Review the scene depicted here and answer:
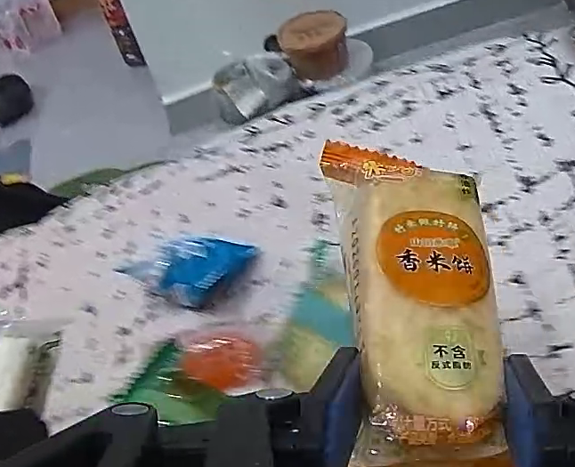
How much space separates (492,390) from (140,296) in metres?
0.260

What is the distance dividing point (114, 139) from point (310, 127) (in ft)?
4.059

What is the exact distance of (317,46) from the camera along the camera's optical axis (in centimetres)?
122.0

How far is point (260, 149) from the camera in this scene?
0.410 m

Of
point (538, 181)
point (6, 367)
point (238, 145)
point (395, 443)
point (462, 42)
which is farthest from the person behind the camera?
point (462, 42)

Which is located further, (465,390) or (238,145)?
(238,145)

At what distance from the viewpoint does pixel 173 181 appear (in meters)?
0.420

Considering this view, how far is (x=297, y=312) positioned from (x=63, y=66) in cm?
200.2

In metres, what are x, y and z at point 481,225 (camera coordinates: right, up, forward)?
(0.046, 0.002, 0.155)

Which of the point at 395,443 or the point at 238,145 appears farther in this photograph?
the point at 238,145

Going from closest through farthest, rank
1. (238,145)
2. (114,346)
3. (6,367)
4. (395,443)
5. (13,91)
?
(395,443) → (6,367) → (114,346) → (238,145) → (13,91)

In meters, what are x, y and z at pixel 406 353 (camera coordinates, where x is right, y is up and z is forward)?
(0.024, -0.025, 0.135)

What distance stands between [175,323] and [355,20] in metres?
1.184

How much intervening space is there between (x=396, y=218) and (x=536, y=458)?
0.253ft

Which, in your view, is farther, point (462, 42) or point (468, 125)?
point (462, 42)

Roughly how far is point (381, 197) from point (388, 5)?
1.318 meters

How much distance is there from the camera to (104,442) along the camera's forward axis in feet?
0.290

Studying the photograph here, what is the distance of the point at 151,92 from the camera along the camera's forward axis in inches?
65.59

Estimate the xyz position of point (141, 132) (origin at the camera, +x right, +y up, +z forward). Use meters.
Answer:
(-0.347, 0.230, 1.528)

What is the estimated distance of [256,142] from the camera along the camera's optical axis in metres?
0.419

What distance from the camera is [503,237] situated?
0.291 m

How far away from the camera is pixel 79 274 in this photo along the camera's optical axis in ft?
1.291

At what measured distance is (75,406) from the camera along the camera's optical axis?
0.322 meters
